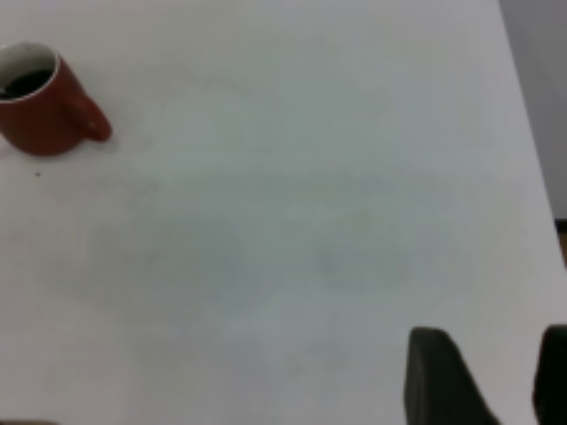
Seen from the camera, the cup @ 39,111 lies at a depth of 524 millimetres.
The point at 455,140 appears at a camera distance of 585 millimetres.
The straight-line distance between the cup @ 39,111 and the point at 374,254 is 350 millimetres.
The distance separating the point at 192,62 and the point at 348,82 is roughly 187 millimetres.
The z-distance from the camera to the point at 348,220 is 538 millimetres.
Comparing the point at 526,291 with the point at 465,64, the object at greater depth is the point at 465,64.
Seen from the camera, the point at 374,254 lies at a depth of 520 millimetres.
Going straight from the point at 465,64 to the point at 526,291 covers 285 millimetres.
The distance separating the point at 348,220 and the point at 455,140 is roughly 157 millimetres.
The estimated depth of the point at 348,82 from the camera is 628 millimetres.
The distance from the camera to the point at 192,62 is 647 millimetres.
